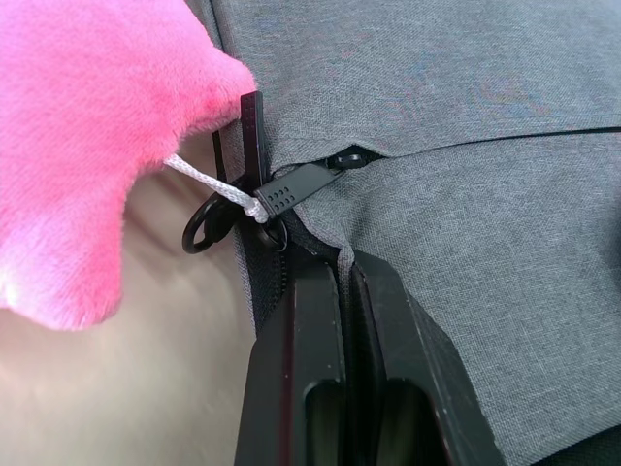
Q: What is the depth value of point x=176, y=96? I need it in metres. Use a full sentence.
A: The z-distance from the camera to point x=176, y=96 is 0.087 m.
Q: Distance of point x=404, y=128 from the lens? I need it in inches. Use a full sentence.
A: Point x=404, y=128 lies at roughly 4.4 in from the camera.
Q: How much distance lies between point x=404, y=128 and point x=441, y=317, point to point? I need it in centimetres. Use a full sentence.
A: From point x=404, y=128 to point x=441, y=317 it is 5.5 cm.
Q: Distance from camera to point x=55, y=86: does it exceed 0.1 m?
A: nope
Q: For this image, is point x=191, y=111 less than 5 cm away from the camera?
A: nope
